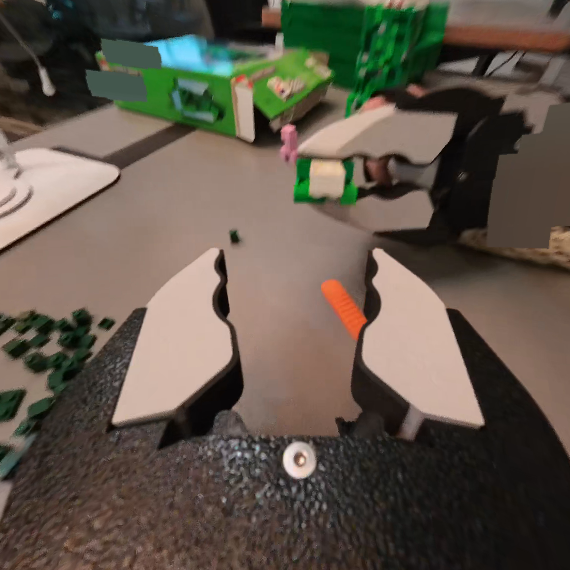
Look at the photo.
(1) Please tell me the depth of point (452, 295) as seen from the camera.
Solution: ~21.6 centimetres.
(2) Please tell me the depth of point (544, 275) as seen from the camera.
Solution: ~22.8 centimetres.
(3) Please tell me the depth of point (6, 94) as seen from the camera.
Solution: ~238.9 centimetres.
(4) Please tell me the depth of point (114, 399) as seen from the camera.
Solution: ~6.6 centimetres.
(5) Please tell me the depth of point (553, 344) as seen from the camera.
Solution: ~18.8 centimetres.
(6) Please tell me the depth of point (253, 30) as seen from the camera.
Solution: ~86.3 centimetres.
